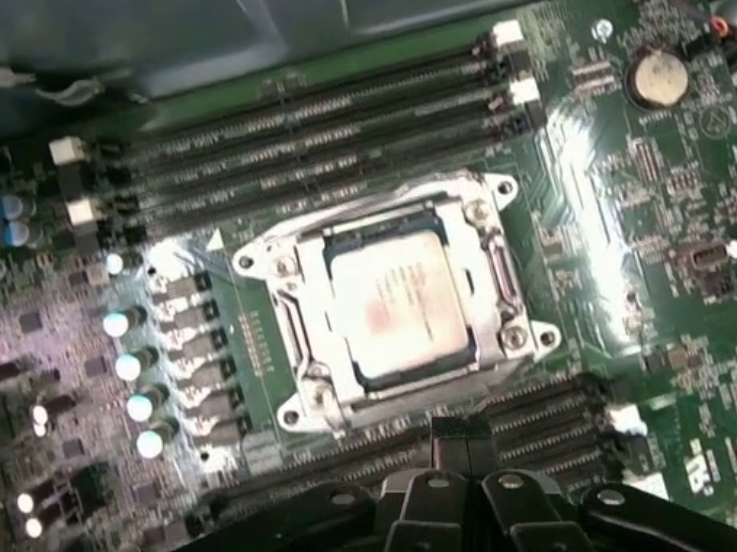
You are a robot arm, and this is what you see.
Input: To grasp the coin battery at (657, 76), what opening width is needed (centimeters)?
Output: 2.4 cm.
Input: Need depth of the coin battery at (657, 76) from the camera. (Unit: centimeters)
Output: 20.8 cm.
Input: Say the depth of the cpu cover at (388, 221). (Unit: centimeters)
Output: 19.9 cm.
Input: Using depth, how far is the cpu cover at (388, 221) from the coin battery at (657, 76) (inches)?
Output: 4.3 in.
